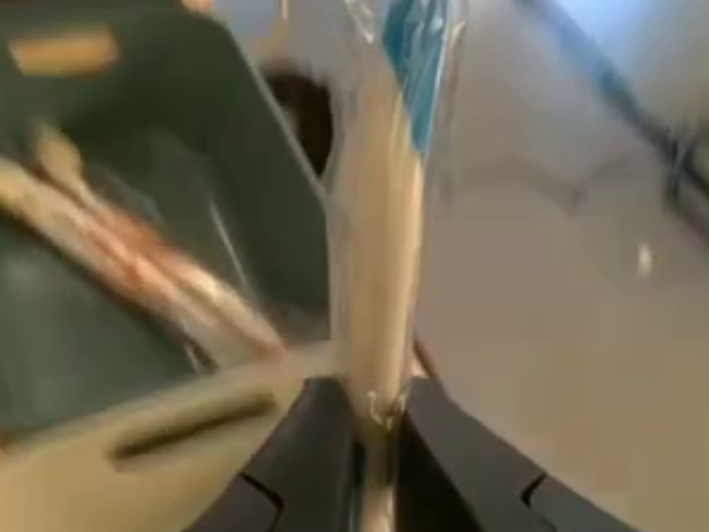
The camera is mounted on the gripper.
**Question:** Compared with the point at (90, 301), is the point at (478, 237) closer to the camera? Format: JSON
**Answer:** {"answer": false}

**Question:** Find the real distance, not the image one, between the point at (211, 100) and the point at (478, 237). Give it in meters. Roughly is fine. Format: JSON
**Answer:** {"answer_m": 1.26}

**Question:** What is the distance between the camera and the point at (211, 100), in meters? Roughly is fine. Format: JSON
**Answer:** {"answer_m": 0.36}

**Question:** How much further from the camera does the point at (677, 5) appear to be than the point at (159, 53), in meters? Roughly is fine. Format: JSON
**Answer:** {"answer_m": 1.92}

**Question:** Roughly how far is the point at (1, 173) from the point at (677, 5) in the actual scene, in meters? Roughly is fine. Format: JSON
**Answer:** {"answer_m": 2.34}

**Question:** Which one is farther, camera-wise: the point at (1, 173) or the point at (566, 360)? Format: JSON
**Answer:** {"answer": "point at (566, 360)"}

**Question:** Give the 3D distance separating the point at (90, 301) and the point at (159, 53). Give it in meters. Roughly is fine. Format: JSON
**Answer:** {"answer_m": 0.12}

